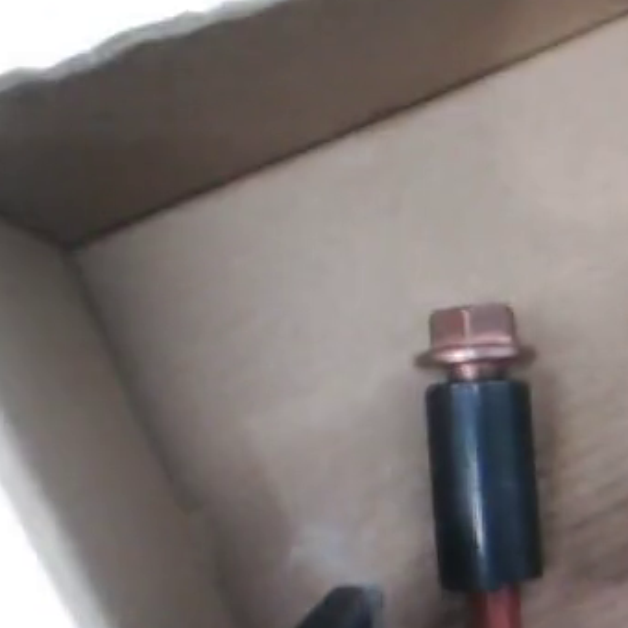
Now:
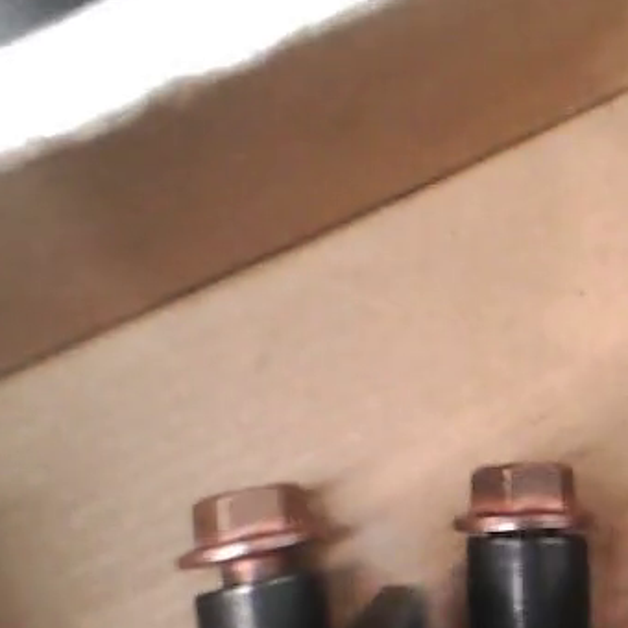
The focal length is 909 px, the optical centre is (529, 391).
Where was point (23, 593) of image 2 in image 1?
[191, 394]
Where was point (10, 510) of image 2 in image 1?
[177, 322]
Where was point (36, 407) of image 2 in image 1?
[197, 232]
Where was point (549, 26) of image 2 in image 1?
out of view
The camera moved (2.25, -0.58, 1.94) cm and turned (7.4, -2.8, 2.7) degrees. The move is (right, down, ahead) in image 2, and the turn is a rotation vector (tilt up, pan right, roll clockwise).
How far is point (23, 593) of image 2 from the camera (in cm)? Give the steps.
Match in image 1: (191, 394)
Lens distortion: small
Without the rotation = (191, 394) rotated by (-7.4, 2.8, -2.7) degrees = (241, 526)
Disparity in x = 241 − 23 = 218 px
Pixels from centre = 241 − 529 = -288 px
Depth = (focal length × move right − pixels from centre × move ahead) / disparity = (909 × 2.25 − (-288) × 1.94) / 218 = (2045.25 − (-558.72)) / 218 = 2603.97 / 218 = 11.9 cm
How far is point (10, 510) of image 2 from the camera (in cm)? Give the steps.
Match in image 1: (177, 322)
Lens distortion: small
Without the rotation = (177, 322) rotated by (-7.4, 2.8, -2.7) degrees = (227, 455)
Disparity in x = 227 − 10 = 217 px
Pixels from centre = 227 − 529 = -302 px
Depth = (focal length × move right − pixels from centre × move ahead) / disparity = (909 × 2.25 − (-302) × 1.94) / 217 = (2045.25 − (-585.88)) / 217 = 2631.13 / 217 = 12.1 cm
